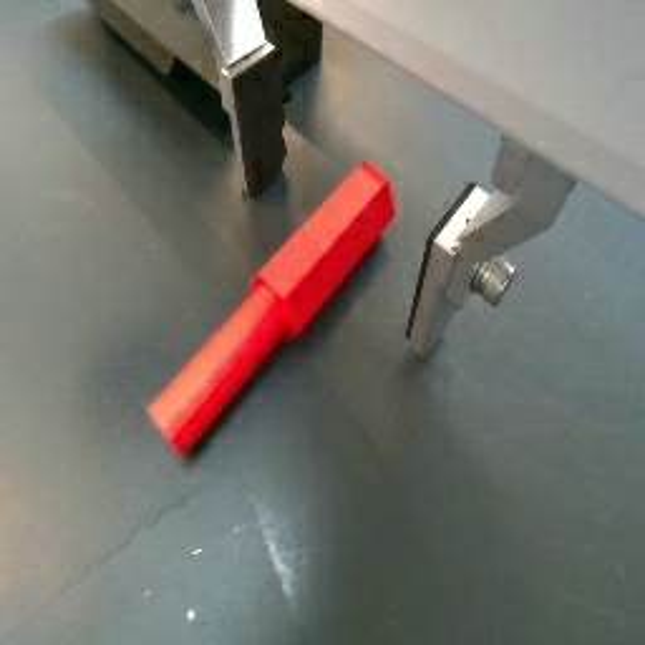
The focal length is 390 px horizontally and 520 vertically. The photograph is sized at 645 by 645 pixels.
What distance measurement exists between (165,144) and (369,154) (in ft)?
0.31

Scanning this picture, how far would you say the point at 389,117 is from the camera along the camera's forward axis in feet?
0.62

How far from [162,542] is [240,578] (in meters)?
0.02

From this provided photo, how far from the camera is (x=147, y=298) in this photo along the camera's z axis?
0.15m

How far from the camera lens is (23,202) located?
164 millimetres

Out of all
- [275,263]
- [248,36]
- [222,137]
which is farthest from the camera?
[222,137]

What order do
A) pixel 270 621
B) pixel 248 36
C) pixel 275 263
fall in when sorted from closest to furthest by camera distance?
1. pixel 270 621
2. pixel 275 263
3. pixel 248 36

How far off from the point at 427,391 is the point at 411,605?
0.05 metres

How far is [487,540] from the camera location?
115 millimetres

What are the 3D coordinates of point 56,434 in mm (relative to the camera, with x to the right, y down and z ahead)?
(-83, 27, 125)

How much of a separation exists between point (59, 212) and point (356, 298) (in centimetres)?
12.6

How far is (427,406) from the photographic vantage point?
0.13 metres

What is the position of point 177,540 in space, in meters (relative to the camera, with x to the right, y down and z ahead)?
(-0.040, 0.048, 0.114)

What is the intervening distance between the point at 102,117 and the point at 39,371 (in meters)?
0.10

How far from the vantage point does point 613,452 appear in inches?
4.96

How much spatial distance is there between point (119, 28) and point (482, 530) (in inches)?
7.46

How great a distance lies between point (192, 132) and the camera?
18.2 cm

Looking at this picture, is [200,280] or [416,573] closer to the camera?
[416,573]

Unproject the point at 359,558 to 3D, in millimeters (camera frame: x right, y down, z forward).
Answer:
(13, 51, 113)

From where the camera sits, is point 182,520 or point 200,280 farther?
point 200,280

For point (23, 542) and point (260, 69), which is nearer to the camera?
point (23, 542)

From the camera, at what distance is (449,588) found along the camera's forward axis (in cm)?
11.0

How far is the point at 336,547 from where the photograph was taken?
0.11 meters
